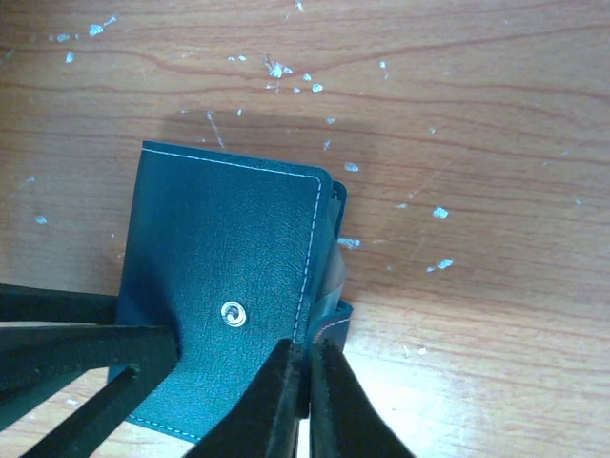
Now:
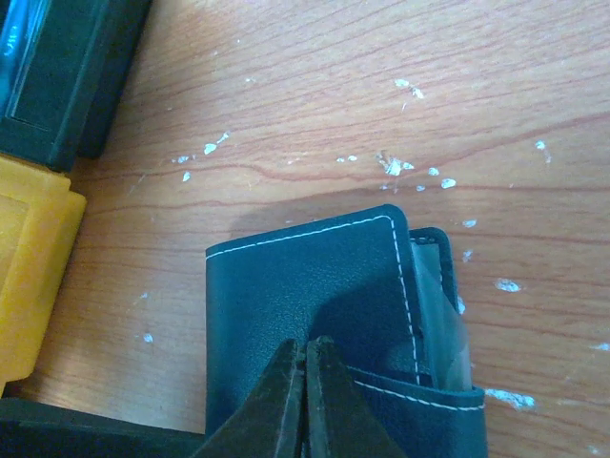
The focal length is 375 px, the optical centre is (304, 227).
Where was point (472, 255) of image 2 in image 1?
[330, 145]
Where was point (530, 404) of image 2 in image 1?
[357, 244]
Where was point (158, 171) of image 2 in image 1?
[32, 47]
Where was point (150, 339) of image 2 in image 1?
[43, 220]
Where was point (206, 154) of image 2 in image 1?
[92, 35]
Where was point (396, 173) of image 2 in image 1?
[278, 75]
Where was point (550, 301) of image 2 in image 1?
[376, 177]
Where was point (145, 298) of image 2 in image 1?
[32, 181]
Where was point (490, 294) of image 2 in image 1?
[340, 173]
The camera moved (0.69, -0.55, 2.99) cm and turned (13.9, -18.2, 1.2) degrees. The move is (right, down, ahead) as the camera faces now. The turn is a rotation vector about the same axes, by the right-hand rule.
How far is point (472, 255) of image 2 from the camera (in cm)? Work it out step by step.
Same point in image 1: (330, 145)
Lens distortion: small
Corrected for the turn = (330, 145) rotated by (-13.9, 18.2, -1.2) degrees = (454, 234)
Shift in y = 234 − 255 = -21 px
Pixels from centre = 234 − 227 = 7 px
Depth = (focal length × move down − pixels from centre × move ahead) ÷ shift = (375 × (-0.55) − 7 × 2.99) ÷ (-21) = (-206.25 − 20.93) ÷ (-21) = -227.18 ÷ (-21) = 10.8 cm
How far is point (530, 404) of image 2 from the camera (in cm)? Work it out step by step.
Same point in image 1: (357, 244)
Lens distortion: small
Corrected for the turn = (357, 244) rotated by (-13.9, 18.2, -1.2) degrees = (497, 343)
Shift in y = 343 − 404 = -61 px
Pixels from centre = 343 − 227 = 116 px
Depth = (focal length × move down − pixels from centre × move ahead) ÷ shift = (375 × (-0.55) − 116 × 2.99) ÷ (-61) = (-206.25 − 346.84) ÷ (-61) = -553.09 ÷ (-61) = 9.1 cm
